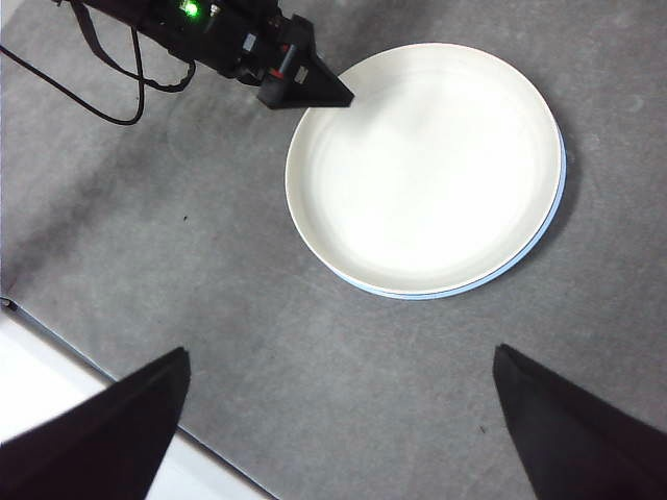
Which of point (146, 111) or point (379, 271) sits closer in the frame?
point (379, 271)

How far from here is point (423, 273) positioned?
1.138 ft

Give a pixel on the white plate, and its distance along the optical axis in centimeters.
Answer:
[426,167], 37.7 centimeters

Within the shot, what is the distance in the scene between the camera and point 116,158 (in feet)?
1.650

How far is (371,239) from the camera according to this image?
1.213 ft

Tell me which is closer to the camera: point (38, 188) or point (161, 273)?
point (161, 273)

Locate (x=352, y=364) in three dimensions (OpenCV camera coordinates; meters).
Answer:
(0.008, 0.086, 0.347)

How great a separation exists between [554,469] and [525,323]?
23.9 centimetres

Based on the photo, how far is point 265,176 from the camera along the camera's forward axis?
0.430 m

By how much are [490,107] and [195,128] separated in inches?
11.27

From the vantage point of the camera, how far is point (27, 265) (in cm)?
49.2

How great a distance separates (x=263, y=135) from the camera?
446 mm

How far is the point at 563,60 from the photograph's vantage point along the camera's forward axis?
37.4 centimetres

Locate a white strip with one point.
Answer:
(41,418)

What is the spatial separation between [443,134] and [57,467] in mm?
355

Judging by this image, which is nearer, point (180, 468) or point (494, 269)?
point (494, 269)

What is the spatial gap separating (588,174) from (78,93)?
55.6cm

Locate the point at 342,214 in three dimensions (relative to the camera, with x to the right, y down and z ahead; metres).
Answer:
(0.000, -0.028, 0.383)

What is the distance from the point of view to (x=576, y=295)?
314mm
